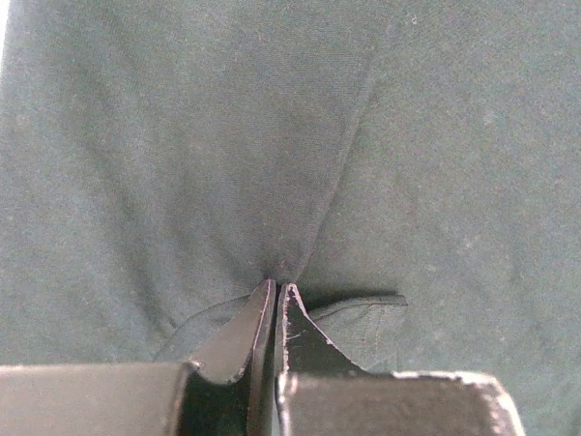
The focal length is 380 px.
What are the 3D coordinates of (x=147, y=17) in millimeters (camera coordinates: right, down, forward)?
(-47, -66, 125)

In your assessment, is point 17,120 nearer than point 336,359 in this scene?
No

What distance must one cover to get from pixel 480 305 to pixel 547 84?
0.333 feet

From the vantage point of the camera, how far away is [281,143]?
14.4cm

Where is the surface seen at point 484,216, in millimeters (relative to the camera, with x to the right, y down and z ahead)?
(84, -1, 160)

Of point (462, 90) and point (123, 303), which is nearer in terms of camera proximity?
point (462, 90)

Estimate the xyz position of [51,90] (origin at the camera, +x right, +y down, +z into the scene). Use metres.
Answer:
(-0.083, -0.044, 0.132)

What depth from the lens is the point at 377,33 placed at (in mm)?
130

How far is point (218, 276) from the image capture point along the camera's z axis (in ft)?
0.544

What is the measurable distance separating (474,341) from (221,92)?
17.0cm

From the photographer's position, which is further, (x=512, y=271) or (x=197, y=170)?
(x=512, y=271)

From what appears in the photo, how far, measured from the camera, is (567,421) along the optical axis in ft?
0.721

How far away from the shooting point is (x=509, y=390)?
205 mm

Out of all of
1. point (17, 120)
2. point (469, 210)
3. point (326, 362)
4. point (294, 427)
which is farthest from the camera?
point (469, 210)

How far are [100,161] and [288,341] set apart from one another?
0.104m

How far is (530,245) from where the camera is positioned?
0.167 m

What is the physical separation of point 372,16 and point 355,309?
12.1 cm

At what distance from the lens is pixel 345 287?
0.564 ft

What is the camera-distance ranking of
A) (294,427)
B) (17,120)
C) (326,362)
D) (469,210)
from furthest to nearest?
1. (469,210)
2. (17,120)
3. (326,362)
4. (294,427)

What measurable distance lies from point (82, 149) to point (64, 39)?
3.7cm

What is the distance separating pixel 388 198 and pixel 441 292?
57 millimetres

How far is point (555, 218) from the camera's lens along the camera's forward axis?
0.533ft

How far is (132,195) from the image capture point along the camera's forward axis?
0.149m
